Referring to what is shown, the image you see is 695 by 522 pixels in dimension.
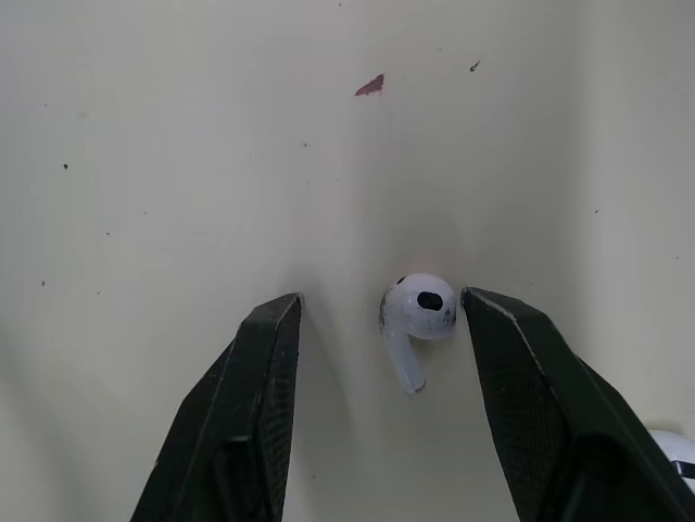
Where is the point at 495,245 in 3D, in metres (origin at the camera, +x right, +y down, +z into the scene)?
(0.036, -0.004, 0.102)

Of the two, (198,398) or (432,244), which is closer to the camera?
(198,398)

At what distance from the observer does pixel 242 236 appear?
0.333ft

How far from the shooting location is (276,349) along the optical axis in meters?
0.075

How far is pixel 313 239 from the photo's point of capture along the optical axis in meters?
0.102

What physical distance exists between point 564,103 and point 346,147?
0.168ft

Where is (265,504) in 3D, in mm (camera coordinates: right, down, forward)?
(-13, 39, 68)

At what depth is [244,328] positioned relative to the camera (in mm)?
79

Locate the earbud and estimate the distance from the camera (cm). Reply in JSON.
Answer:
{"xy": [421, 311], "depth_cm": 9.8}

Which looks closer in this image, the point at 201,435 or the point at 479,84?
the point at 201,435

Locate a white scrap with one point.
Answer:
[665, 448]

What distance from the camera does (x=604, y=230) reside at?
0.337 feet

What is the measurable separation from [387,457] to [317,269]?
0.169ft

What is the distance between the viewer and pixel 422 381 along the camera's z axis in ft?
0.342

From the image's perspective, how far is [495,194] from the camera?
10.0 cm

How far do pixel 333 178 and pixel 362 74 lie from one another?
2.4cm

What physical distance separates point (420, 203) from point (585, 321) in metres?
0.052

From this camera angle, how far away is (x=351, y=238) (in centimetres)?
10.1
